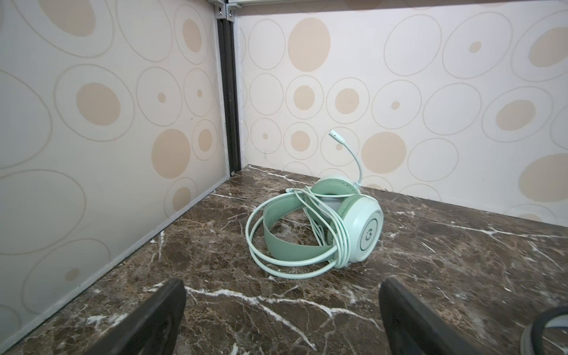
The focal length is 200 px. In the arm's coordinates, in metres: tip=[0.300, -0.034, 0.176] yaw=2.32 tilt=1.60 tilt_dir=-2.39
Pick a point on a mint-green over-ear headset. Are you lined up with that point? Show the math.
Mint-green over-ear headset: at (342, 212)
Where the gripper would land if lowered vertically: below the image
Offset right in the image ≈ 0.099 m
Offset up in the image ≈ 0.185 m
Image right, in the arm's axes = (cos(yaw), sin(yaw)) = (cos(2.32), sin(2.32)) = (-0.681, 0.732)
Image up, in the arm's axes = (-sin(yaw), cos(yaw)) = (-0.732, -0.681)
Move = offset right · image right + offset up · image up = 0.099 · (-0.681, 0.732) + 0.185 · (-0.732, -0.681) = (-0.203, -0.054) m
New position = tip + move = (0.300, -0.034) + (-0.203, -0.054) = (0.097, -0.088) m
Length of the move = √((-0.203)² + (-0.054)²) = 0.210 m
Lined up (within 0.02 m)? 0.210 ≥ 0.02, so no
